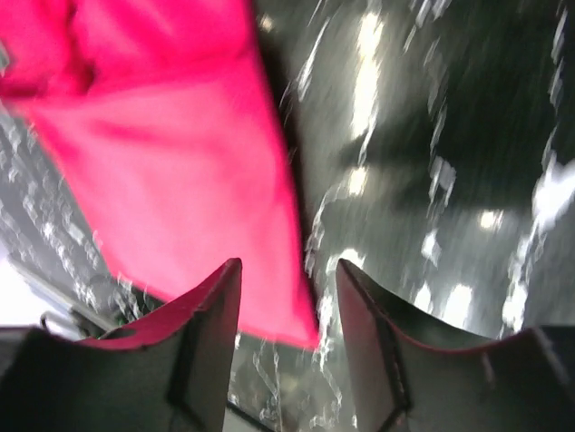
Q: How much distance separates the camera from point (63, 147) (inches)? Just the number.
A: 10.6
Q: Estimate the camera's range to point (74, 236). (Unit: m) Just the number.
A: 0.410
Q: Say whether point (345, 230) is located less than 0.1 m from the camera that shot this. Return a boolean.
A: false
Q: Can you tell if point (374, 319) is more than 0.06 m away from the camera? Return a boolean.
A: true
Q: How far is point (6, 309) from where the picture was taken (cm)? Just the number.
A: 72.7
